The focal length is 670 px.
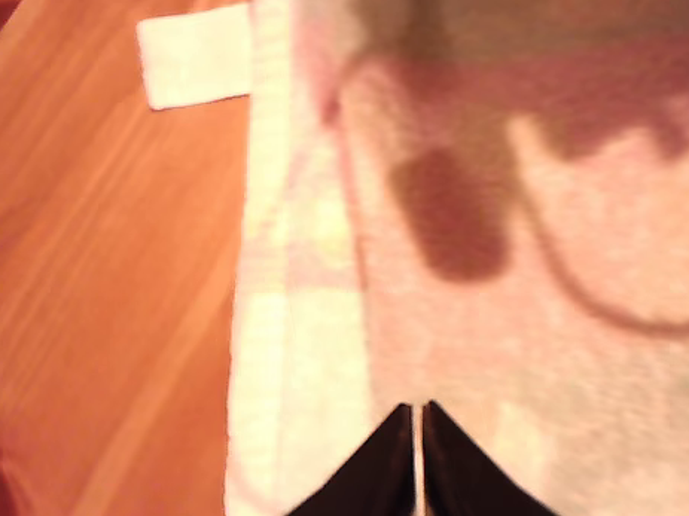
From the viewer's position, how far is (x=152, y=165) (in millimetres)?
202

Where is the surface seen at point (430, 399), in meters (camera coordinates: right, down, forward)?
(0.022, 0.037, 0.172)

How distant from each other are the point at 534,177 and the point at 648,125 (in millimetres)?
32

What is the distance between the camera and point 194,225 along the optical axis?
19.7 centimetres

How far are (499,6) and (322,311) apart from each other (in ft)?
0.31

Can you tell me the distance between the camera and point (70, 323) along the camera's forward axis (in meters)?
0.19

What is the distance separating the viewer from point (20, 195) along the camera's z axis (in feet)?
0.66

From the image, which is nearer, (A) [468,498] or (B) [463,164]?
(A) [468,498]

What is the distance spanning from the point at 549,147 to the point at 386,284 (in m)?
0.06

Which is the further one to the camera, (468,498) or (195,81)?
(195,81)

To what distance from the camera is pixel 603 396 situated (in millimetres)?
160

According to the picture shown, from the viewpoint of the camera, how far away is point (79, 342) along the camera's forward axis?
0.19 meters

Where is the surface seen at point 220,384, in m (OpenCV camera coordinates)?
(-0.033, 0.035, 0.186)

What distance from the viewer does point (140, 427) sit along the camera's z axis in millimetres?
184

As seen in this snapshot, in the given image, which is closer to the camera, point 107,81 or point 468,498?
point 468,498

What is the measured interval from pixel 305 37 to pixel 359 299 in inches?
3.01

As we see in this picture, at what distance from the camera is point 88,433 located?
0.606 feet

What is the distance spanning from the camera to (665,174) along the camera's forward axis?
0.554 feet

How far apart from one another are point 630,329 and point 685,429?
2.7cm

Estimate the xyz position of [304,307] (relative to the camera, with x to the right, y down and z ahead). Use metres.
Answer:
(-0.011, 0.013, 0.185)
